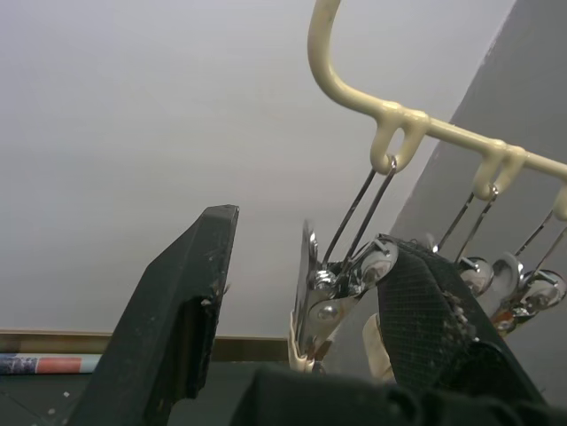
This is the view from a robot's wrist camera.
Input: Depth estimate for point (188, 255), please. Use a full sentence.
Output: The camera sees point (188, 255) at a depth of 2.8 inches.
Input: Estimate depth: point (382, 296). Use a full sentence.
Output: Relative to the camera, point (382, 296) sits at a depth of 3.7 inches.
Input: what depth is point (213, 305) at
Use a full sentence.
Output: From the viewpoint of this photo, point (213, 305) is 2.5 inches away.
Input: What depth would a depth sensor at the camera report for point (206, 294)? Use a full sentence.
Output: Point (206, 294) is at a depth of 2.5 inches.
Input: What's the range from the camera to point (175, 244)? Use a full sentence.
Output: The distance between the lens and point (175, 244) is 3.0 inches.
Input: What is the depth value of point (211, 246)? Use a full sentence.
Output: Relative to the camera, point (211, 246) sits at a depth of 3.0 inches.
Input: distance from point (175, 244) to point (213, 305)? Use a full sentence.
Output: From point (175, 244) to point (213, 305) it is 0.7 inches.
Input: does the camera sit more than 6 inches from point (458, 381)
(Y/N)
Output: N.
